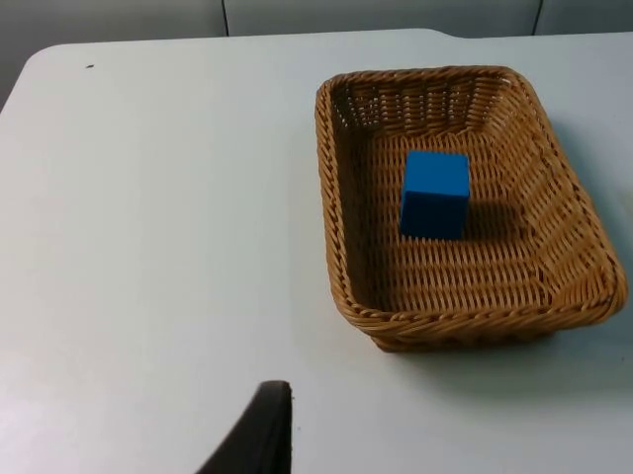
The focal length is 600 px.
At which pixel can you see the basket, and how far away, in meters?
(331,227), 0.454 meters

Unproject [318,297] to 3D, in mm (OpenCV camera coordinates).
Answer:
(-1, 40, 491)

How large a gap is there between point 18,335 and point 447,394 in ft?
1.08

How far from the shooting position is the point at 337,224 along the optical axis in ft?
1.49

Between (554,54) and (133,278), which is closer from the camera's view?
(133,278)

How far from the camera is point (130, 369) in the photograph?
45.3 centimetres

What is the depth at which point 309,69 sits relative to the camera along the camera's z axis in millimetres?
710

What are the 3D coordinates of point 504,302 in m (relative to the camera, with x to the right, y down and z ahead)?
(0.143, 0.042, 0.472)

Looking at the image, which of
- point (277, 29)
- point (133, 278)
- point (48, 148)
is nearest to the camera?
point (133, 278)

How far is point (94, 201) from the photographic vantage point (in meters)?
0.57

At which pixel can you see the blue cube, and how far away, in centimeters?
(434, 194), 47.7 centimeters

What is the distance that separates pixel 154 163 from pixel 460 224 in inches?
12.09

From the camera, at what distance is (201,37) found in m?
0.82

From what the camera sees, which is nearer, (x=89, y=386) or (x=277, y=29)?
(x=89, y=386)

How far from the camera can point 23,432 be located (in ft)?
1.39

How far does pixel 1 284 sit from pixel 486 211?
16.42 inches

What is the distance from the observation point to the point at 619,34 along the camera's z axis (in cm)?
73.9

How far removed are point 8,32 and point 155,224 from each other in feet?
1.49

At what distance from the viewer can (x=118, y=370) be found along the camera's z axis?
17.82 inches
